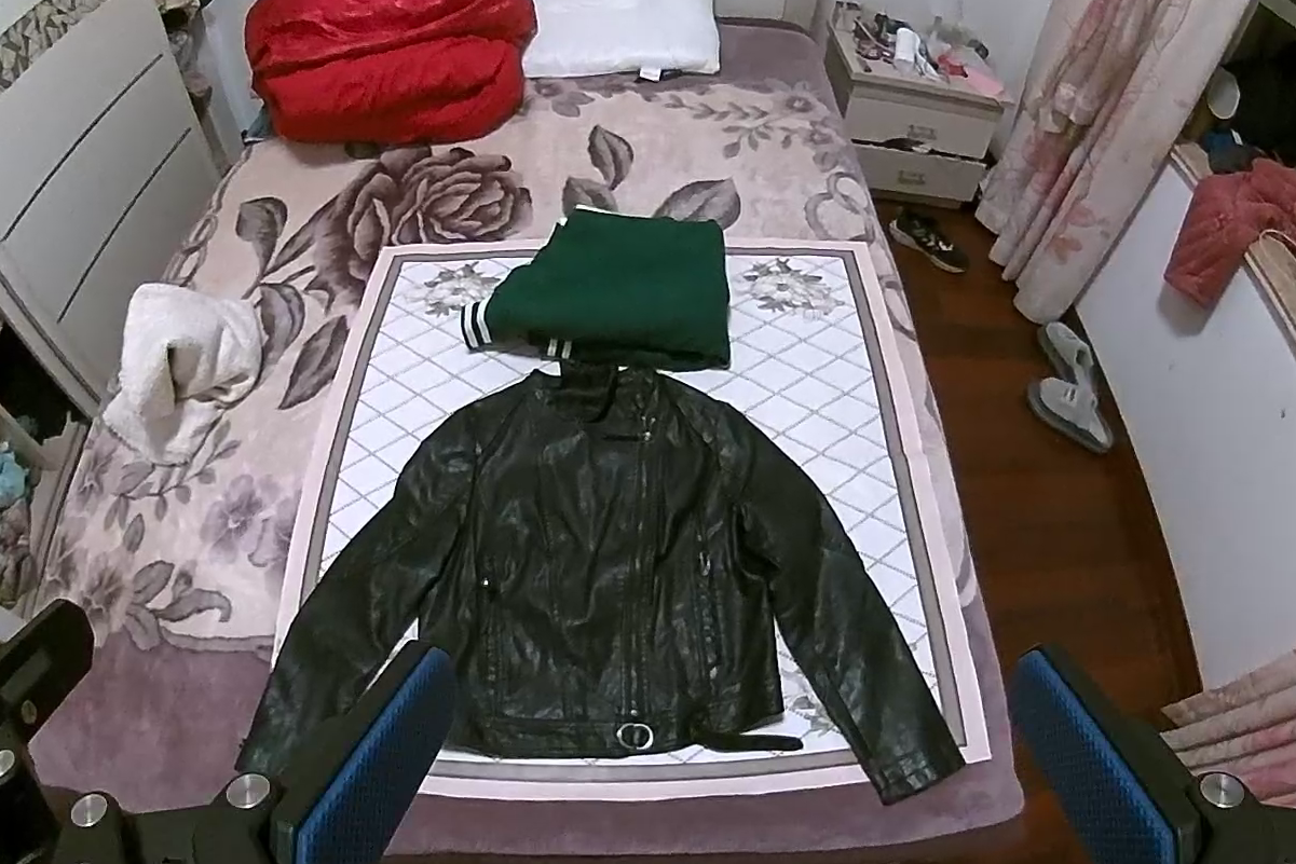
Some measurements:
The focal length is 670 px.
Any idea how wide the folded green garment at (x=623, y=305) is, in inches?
14 in.
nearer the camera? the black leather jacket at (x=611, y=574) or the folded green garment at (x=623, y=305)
The black leather jacket.
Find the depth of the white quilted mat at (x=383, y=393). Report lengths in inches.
35 in.
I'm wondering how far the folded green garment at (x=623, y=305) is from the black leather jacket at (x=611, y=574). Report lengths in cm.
40 cm.
